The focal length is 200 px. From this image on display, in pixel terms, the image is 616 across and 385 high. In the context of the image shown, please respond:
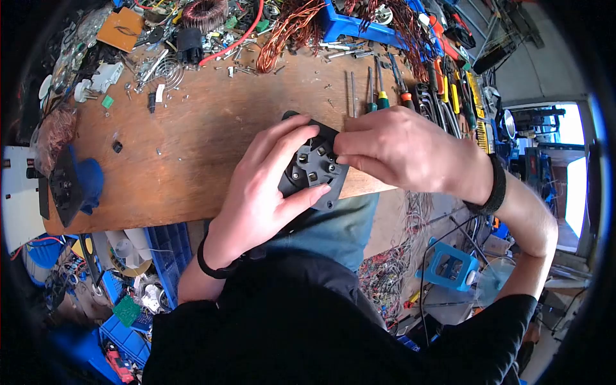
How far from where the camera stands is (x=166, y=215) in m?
0.269

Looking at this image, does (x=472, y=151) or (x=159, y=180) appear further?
(x=159, y=180)

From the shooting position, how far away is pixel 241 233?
21.0 centimetres

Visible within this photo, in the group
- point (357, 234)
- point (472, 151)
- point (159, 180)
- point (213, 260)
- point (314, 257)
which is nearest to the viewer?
point (472, 151)

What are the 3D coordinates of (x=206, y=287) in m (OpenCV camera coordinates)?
(-0.166, 0.166, 0.279)

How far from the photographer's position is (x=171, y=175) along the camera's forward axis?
266mm

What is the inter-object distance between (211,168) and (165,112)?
0.430 feet

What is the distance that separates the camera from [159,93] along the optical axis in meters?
0.233

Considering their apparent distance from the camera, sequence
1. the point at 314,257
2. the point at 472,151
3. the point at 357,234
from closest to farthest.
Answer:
the point at 472,151
the point at 314,257
the point at 357,234

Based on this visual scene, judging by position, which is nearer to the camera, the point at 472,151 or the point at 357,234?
the point at 472,151

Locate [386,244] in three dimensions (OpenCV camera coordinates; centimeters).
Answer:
(57.5, 37.2, 122.7)

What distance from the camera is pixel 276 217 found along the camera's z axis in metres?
0.217

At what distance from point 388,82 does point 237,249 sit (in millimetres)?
443

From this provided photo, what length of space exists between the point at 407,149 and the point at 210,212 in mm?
289

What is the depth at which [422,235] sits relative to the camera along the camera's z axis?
1304mm

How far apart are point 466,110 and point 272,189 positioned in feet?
2.202

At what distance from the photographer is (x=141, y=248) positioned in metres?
0.529

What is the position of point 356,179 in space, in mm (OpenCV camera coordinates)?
(102, -21, 361)

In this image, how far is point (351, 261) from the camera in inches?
20.98

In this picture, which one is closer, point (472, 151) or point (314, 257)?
point (472, 151)

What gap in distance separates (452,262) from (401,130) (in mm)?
1944

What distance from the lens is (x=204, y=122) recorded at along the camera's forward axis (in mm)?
273

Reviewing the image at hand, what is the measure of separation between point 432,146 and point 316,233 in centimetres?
42.1
